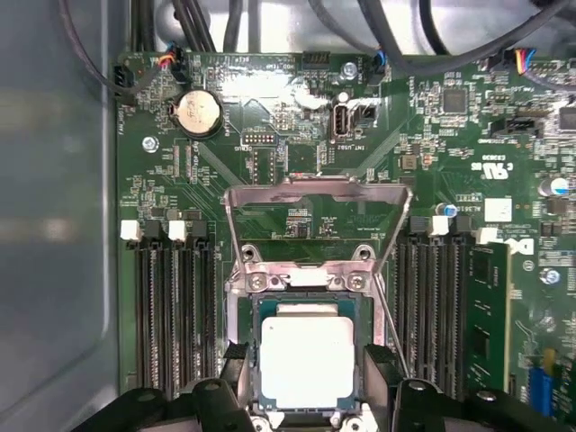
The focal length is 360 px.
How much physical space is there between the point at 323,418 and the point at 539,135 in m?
0.174

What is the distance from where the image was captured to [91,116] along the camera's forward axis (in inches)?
5.99

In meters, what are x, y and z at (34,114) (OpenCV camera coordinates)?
(-0.083, -0.035, 0.116)

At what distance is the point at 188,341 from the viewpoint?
172 millimetres

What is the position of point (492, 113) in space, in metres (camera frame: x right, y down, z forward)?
(0.101, -0.053, 0.174)

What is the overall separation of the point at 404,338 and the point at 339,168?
0.293 ft

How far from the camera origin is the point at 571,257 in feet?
0.578

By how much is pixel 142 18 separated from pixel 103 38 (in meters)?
0.032

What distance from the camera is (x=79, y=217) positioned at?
0.471ft

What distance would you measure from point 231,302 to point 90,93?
0.112 m

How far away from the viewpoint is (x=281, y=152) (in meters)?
0.172

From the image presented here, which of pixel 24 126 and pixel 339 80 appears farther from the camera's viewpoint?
pixel 339 80

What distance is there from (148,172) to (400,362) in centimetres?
15.4

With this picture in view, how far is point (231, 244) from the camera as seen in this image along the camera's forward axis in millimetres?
172

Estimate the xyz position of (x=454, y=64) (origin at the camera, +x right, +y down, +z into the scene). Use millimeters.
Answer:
(79, -74, 166)

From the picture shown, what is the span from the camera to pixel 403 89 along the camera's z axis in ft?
0.567

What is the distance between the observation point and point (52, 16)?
12.5cm

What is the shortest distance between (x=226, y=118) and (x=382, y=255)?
3.96 inches

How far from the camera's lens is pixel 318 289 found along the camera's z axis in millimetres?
171

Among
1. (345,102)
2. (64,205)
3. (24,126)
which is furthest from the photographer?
(345,102)

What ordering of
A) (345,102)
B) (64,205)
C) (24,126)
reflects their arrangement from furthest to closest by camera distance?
(345,102) > (64,205) > (24,126)

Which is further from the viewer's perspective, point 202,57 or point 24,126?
point 202,57
